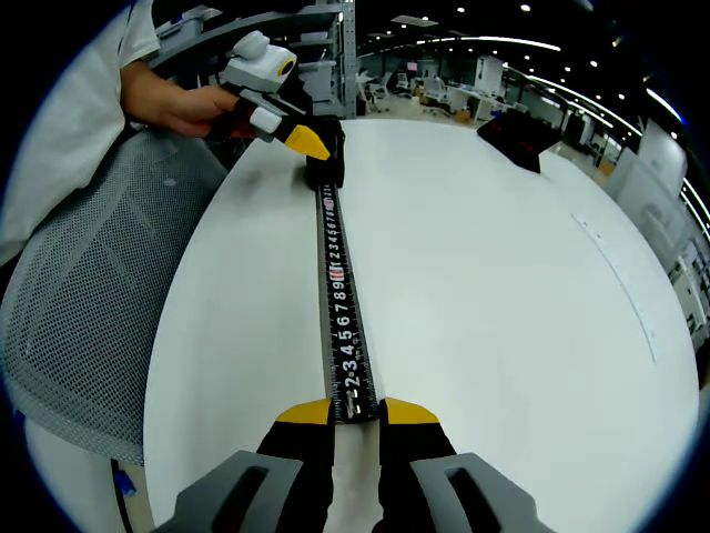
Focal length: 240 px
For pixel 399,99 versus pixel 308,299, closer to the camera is pixel 308,299.
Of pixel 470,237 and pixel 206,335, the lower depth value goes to pixel 206,335.
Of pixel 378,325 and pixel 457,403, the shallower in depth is pixel 457,403.
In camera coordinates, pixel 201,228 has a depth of 23.9 cm.
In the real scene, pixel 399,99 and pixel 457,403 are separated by 539.5 cm, point to point.
